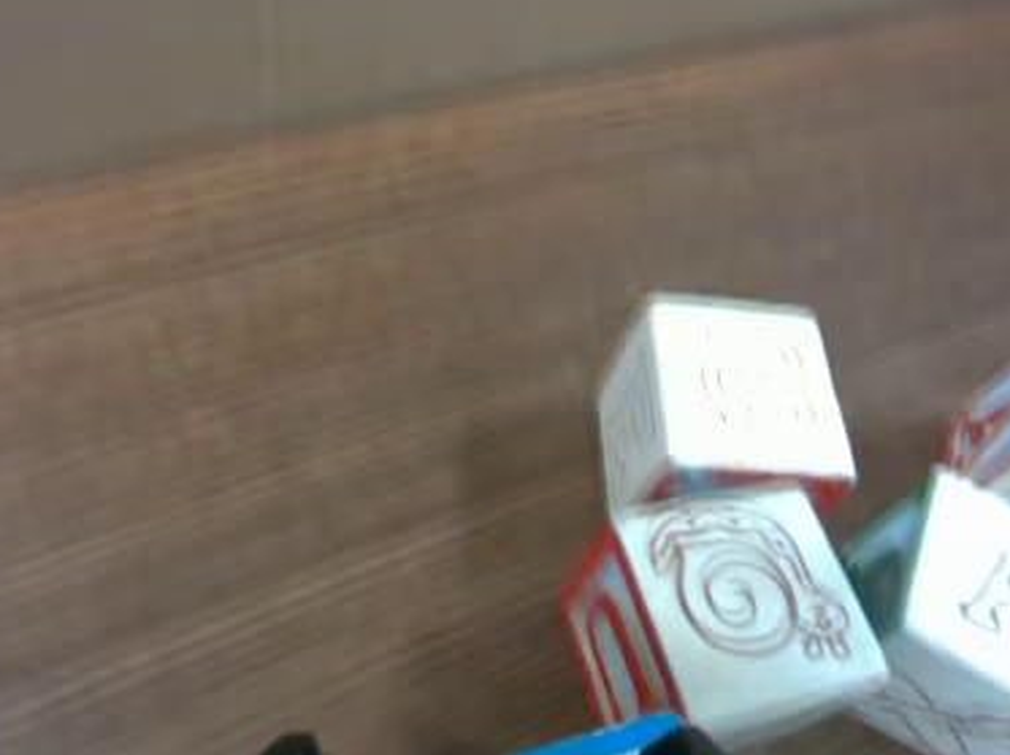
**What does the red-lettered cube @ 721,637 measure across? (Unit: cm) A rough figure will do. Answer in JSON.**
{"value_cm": 4}

